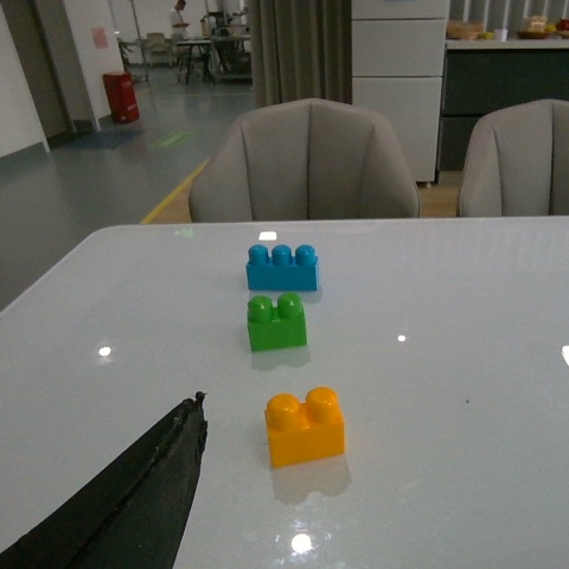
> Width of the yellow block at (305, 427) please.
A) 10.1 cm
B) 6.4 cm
B
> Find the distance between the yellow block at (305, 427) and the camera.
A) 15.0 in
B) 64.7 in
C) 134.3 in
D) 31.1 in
A
